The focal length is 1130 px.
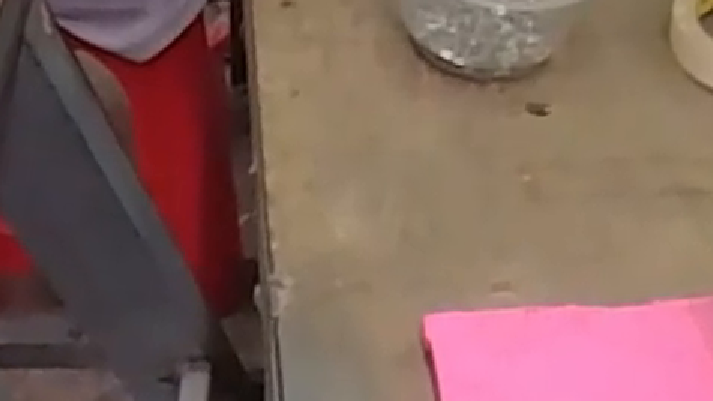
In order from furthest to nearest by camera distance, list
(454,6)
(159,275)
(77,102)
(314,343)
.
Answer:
(159,275) > (77,102) > (454,6) > (314,343)

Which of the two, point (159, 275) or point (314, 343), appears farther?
point (159, 275)

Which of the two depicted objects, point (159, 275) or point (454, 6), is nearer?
point (454, 6)

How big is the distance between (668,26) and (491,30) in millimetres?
106

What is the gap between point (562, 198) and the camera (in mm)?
523

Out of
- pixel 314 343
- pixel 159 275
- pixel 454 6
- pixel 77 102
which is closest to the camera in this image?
pixel 314 343

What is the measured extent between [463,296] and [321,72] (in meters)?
0.158

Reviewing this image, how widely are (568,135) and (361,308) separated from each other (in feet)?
0.481

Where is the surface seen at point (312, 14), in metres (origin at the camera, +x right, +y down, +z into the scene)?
(-0.023, -0.100, 0.605)

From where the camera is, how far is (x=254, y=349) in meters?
1.261

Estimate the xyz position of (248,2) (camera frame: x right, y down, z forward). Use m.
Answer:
(-0.058, -0.108, 0.614)

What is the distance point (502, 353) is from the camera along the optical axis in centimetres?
44.6

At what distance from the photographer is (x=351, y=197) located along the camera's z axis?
1.687ft

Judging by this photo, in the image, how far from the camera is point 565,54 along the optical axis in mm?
574

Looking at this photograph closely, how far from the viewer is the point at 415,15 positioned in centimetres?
58.9

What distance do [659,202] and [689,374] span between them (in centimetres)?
10.9

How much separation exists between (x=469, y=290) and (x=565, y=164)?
3.63 inches

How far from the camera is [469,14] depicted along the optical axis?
0.575 m

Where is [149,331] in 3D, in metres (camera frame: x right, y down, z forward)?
(-0.179, 0.113, 1.022)

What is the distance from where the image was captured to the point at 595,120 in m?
0.554

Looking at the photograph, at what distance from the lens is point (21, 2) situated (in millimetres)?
744

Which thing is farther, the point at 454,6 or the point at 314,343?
the point at 454,6

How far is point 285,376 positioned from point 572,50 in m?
0.238
